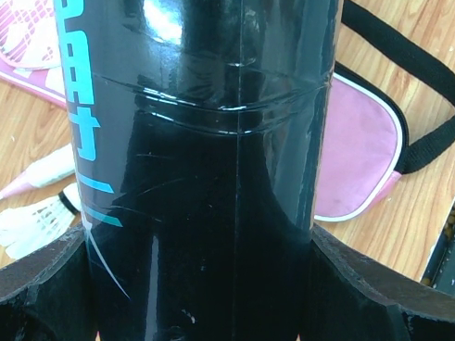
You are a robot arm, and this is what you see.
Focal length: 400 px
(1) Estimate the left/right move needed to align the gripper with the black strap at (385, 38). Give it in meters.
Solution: right 0.138 meters
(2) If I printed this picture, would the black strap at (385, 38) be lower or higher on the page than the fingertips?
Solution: higher
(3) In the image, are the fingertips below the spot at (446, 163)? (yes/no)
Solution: yes
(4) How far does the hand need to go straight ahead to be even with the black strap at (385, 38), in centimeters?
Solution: approximately 19.0 centimeters
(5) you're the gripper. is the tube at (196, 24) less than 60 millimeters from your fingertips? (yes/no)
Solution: no
